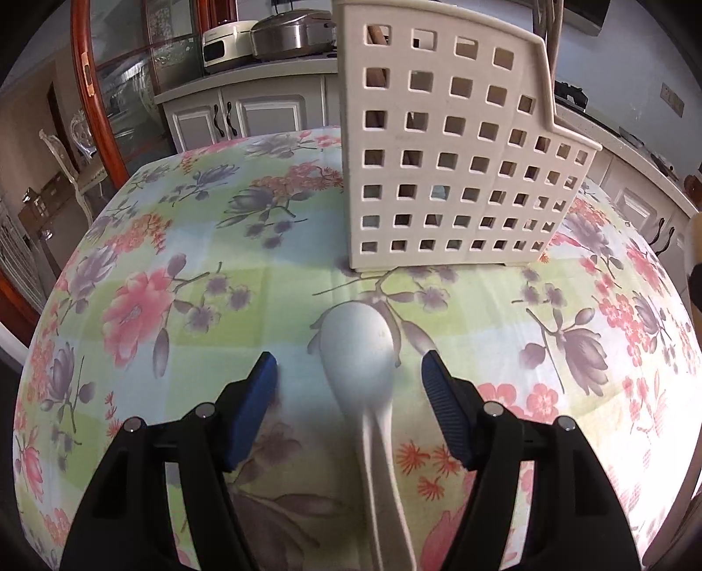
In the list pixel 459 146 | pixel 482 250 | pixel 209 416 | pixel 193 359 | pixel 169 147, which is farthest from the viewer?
pixel 169 147

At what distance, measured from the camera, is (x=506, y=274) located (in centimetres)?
16.7

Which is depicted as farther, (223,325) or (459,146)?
(223,325)

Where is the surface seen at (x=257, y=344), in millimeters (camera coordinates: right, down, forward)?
(-49, 30, 138)

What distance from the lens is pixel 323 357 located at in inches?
5.23

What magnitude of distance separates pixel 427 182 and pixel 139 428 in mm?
151

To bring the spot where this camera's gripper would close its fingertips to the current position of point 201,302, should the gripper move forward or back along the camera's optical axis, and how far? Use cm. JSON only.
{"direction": "forward", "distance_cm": 2.4}

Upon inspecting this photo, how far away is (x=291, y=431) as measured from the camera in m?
0.110

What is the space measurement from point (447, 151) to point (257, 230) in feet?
0.485

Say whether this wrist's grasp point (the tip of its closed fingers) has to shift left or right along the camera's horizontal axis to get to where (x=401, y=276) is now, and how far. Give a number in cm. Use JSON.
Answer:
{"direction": "right", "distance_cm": 3.2}

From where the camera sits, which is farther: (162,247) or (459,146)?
(162,247)

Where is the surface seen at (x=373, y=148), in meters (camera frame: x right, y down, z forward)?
(0.010, -0.058, 0.101)

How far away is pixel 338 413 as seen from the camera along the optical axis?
116 millimetres

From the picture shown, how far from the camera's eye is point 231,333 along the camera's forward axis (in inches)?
5.58

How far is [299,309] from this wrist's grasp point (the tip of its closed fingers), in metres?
0.042

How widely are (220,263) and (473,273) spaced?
174 mm

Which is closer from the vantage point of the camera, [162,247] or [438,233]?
[438,233]

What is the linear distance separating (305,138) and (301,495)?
0.365 metres

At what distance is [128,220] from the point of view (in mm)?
224

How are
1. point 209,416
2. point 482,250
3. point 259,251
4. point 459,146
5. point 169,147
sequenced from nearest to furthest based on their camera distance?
point 209,416 → point 459,146 → point 482,250 → point 259,251 → point 169,147

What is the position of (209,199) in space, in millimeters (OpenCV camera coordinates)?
(-137, -87, 230)

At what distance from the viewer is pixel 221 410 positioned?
0.254 feet

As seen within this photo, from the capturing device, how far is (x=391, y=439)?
10.7 cm

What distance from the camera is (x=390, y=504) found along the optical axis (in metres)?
0.087

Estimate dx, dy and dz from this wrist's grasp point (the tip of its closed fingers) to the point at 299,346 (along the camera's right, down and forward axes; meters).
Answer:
(-0.026, -0.005, 0.007)

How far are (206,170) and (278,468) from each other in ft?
1.042

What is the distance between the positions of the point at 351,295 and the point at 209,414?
104mm
